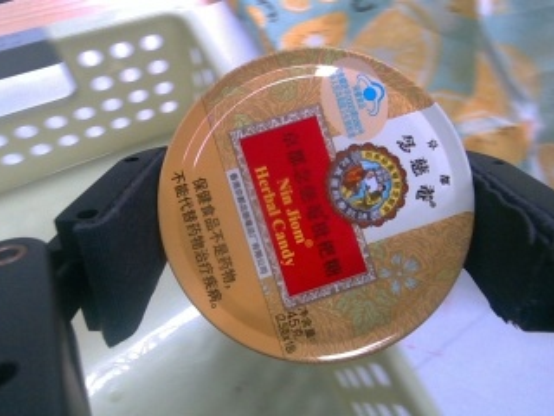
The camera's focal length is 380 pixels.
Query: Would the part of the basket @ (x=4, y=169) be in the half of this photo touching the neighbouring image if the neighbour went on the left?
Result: yes
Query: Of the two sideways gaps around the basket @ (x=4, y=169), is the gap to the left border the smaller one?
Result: yes
